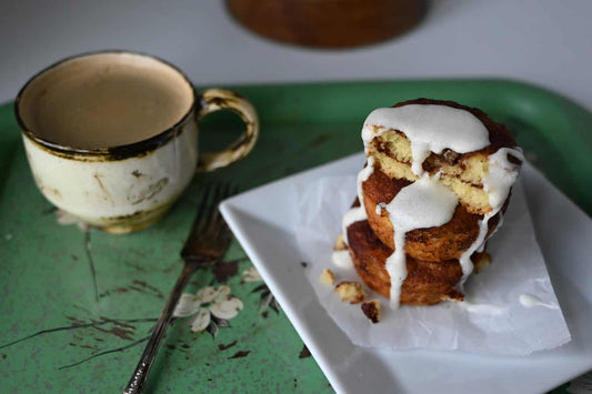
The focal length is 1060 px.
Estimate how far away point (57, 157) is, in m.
0.488
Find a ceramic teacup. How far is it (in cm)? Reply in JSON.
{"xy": [120, 135], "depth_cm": 50.7}
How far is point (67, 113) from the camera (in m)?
0.518
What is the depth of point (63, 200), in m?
0.509
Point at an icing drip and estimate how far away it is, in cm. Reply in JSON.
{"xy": [495, 199], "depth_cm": 44.8}
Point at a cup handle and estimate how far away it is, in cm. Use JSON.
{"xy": [242, 142], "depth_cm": 54.9}
